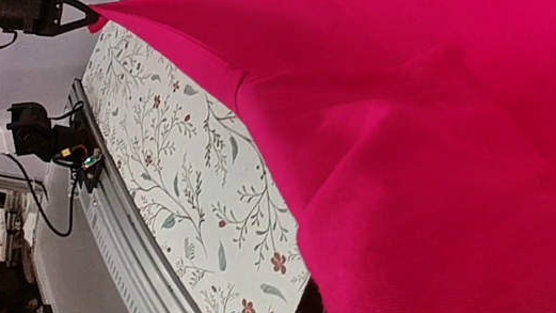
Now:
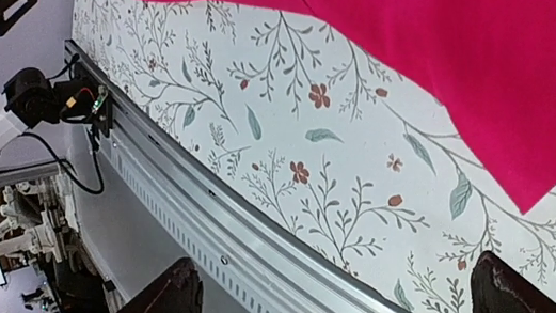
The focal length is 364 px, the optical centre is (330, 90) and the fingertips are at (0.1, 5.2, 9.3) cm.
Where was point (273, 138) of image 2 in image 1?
[234, 276]
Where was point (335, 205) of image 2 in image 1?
out of view
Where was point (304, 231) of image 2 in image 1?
out of view
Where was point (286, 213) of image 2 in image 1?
out of view
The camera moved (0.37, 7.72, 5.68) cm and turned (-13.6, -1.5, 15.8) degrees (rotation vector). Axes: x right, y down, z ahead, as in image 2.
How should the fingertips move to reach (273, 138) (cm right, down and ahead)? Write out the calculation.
Same point in image 1: (234, 276)
Lens distortion: too large to triangulate
Estimated depth ≈ 28.3 cm
Right of the camera = (x - centre x) * depth / focal length = (273 - 330) * 28.3 / 364 = -4.4 cm
Down from the camera = (y - centre y) * depth / focal length = (138 - 90) * 28.3 / 364 = 3.7 cm
From the fingertips = (right, down, depth) - fingertips = (-4.4, 3.7, 28.3) - (0.1, 5.2, 9.3) = (-4.5, -1.5, 19.0) cm
Between the fingers? no
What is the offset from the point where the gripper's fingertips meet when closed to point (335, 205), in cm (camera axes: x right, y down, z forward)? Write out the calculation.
Same point in image 1: out of view, so can't triangulate
Estimated depth ≈ 25.4 cm
Right of the camera ≈ 0.4 cm
Down from the camera ≈ 8.3 cm
From the fingertips = (right, down, depth) - fingertips = (0.4, 8.3, 25.4) - (0.1, 5.2, 9.3) = (0.3, 3.1, 16.1) cm
Between the fingers? no
